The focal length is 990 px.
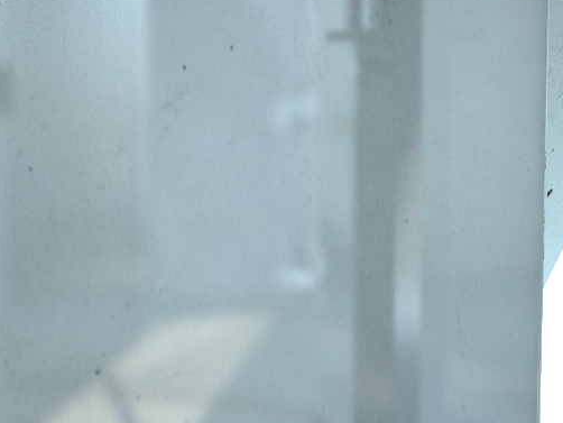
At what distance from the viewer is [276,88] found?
147 centimetres

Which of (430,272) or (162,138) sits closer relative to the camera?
(162,138)

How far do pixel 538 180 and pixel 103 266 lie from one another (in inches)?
27.8

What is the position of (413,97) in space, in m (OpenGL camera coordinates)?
(0.20, 0.18, -1.53)

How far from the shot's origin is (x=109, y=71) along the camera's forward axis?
1.40 metres

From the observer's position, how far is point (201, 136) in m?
1.44

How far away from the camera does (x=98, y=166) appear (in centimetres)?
141

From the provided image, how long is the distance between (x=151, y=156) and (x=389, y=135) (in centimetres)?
36

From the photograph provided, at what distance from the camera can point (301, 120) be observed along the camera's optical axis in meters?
1.48

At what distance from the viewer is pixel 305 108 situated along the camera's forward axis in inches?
58.4

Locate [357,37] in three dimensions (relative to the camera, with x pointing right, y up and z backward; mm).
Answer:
(114, 263, -1491)

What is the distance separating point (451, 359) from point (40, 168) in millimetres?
704

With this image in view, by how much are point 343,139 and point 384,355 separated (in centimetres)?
35

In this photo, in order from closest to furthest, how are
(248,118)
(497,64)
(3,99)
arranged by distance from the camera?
(3,99)
(248,118)
(497,64)

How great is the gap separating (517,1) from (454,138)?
245mm

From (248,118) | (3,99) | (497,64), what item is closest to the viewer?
(3,99)

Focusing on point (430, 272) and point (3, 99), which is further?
point (430, 272)

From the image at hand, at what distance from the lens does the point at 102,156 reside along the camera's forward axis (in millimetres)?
1410

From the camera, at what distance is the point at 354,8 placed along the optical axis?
1.48 metres

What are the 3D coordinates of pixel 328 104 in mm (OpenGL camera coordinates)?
(70, 160, -1492)

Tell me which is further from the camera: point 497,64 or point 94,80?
point 497,64

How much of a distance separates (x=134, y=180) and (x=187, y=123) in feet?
0.36

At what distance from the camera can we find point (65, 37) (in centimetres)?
137
